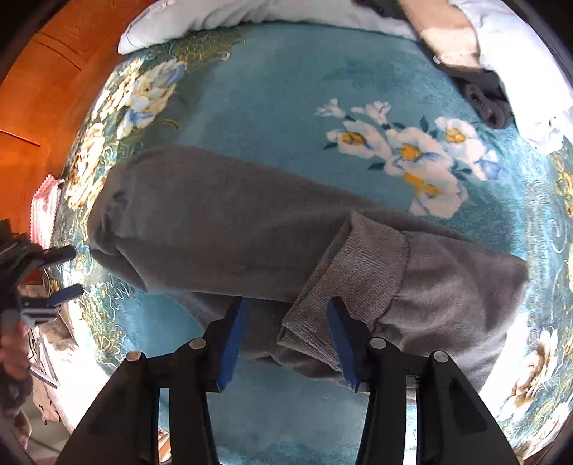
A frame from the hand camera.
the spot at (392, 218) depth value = 17.3cm
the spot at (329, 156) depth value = 21.2cm
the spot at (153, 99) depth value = 28.6cm
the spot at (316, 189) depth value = 20.0cm
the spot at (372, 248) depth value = 14.0cm
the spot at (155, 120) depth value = 28.1cm
